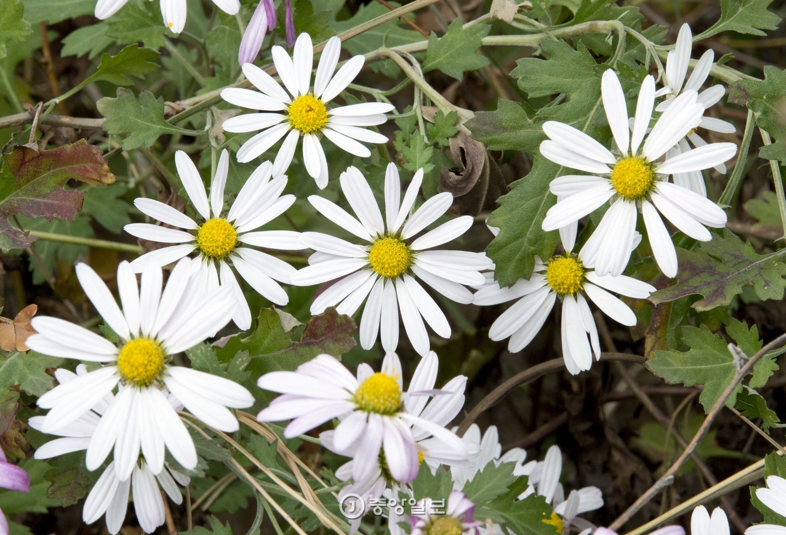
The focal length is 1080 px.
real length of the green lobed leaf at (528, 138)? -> 71 mm
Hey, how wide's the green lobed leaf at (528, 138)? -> 39 mm
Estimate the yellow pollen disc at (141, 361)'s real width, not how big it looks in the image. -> 12 mm
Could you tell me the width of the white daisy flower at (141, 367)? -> 57 mm
